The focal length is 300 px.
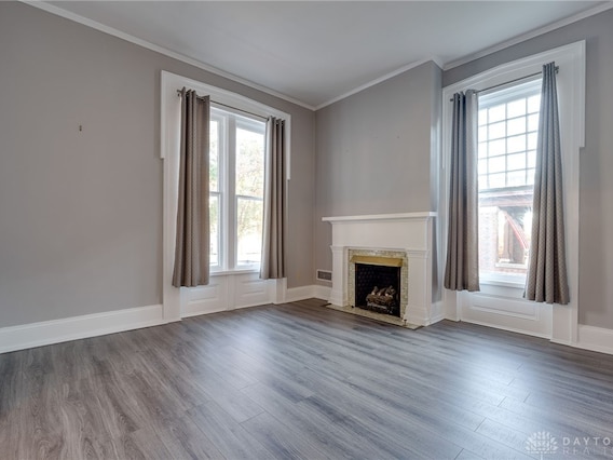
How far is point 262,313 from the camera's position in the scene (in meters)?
3.86

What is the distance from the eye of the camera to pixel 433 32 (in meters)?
3.12

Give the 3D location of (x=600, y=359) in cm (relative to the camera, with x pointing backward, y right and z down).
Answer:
(-253, 241, 106)

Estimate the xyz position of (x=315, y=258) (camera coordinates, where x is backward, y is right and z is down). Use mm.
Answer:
(-4989, 148, 472)

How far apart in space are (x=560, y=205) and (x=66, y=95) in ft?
15.5

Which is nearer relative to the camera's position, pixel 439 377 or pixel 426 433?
pixel 426 433

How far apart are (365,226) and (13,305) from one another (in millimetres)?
3706

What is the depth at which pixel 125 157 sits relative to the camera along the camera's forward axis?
10.2 feet

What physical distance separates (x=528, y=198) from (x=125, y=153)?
13.8ft

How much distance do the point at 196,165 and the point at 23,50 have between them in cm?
172

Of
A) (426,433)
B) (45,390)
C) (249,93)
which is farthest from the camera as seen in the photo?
(249,93)

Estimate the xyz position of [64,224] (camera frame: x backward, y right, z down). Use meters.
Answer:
(-2.78, -2.26, -0.05)

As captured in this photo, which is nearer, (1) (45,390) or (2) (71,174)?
(1) (45,390)

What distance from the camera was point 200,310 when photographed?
3.73 meters

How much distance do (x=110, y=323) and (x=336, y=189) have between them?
3.35 meters

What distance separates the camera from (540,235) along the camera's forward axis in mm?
2922

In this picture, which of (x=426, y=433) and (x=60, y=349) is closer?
(x=426, y=433)

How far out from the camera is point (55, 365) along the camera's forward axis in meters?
2.26

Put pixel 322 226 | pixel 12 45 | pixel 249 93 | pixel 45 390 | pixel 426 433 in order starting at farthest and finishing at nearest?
pixel 322 226
pixel 249 93
pixel 12 45
pixel 45 390
pixel 426 433

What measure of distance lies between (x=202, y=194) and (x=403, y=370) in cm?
279

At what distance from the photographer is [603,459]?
1.42 meters

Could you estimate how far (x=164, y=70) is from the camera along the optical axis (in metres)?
3.40

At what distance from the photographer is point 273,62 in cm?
366
